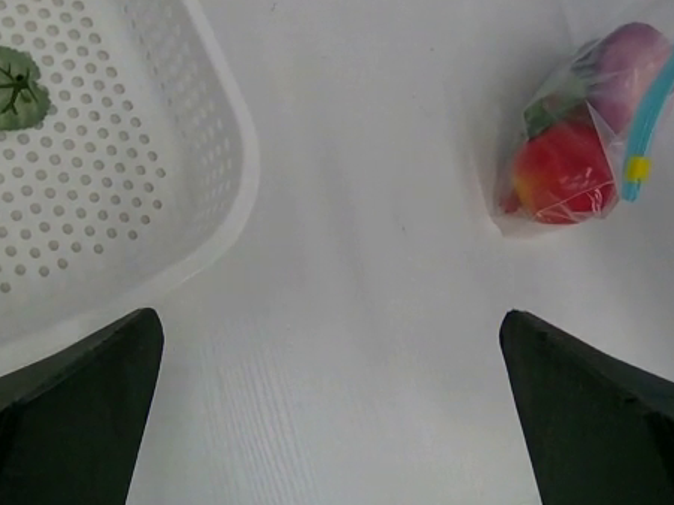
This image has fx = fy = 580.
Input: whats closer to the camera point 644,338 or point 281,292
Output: point 281,292
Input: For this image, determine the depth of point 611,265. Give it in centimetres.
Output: 49.0
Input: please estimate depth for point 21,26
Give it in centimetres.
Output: 35.3
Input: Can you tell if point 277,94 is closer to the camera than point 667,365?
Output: yes
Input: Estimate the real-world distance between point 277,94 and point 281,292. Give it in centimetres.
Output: 14.0
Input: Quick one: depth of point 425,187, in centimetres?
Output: 43.9
